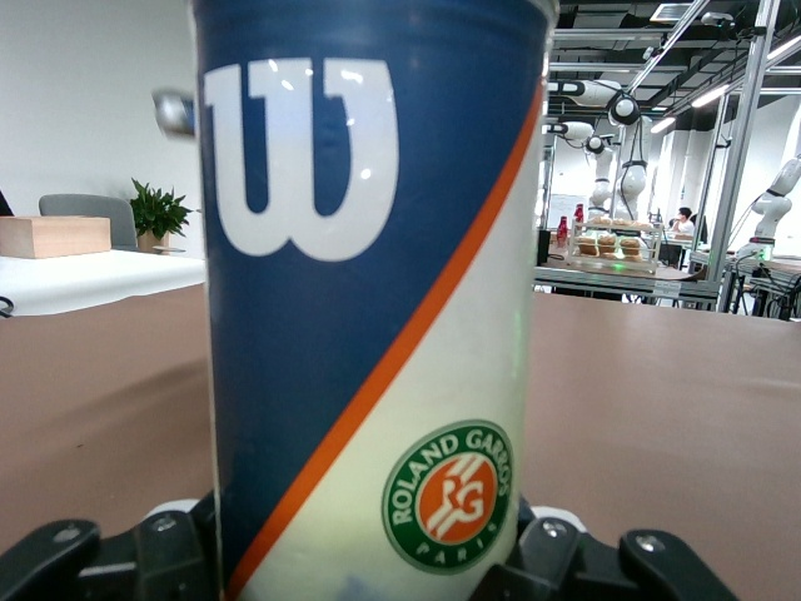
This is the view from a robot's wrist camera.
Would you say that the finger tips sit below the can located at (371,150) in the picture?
Yes.
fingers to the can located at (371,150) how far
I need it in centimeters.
12.6 centimeters, roughly.
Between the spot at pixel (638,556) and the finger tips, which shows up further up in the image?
In the image, the finger tips appear further up.
